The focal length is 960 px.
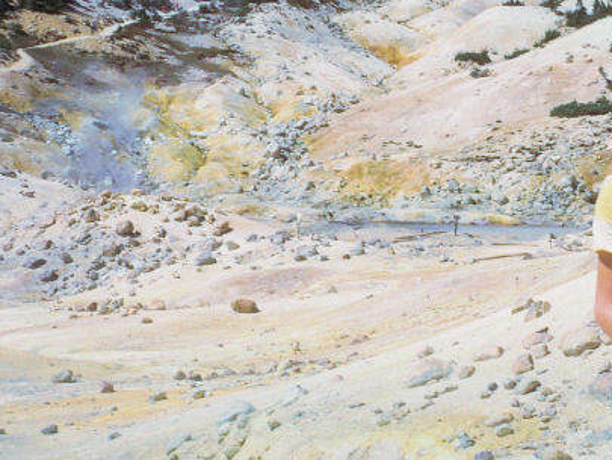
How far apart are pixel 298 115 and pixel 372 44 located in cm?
1166

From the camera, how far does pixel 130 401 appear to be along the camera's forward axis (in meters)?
8.52

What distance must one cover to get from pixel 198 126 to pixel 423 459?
24896 mm

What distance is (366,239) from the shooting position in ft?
55.0

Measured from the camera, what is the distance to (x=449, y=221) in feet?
59.6

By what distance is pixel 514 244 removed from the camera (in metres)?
15.4

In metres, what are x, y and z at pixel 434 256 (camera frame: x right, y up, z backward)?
(1.97, -0.39, -14.81)

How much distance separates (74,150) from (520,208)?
13596 mm

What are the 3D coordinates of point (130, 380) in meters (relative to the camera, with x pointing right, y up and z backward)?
(-1.74, -1.48, -9.66)

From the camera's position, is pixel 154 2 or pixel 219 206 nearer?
pixel 219 206

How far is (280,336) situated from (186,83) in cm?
2210

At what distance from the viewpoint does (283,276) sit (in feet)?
46.8

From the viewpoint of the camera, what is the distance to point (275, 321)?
11916 millimetres

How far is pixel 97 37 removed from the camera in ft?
121

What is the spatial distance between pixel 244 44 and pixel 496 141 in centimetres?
1909

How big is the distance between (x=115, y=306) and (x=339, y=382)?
26.7 ft

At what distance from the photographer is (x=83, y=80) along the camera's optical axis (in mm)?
31395

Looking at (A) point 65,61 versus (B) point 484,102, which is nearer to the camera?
(B) point 484,102

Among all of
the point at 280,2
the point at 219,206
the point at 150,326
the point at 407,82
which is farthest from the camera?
the point at 280,2

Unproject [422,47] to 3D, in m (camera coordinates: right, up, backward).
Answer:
(4.72, 7.39, -38.54)

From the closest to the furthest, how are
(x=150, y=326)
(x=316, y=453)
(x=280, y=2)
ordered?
1. (x=316, y=453)
2. (x=150, y=326)
3. (x=280, y=2)

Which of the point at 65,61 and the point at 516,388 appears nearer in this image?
the point at 516,388

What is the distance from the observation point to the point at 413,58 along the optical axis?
37339 mm
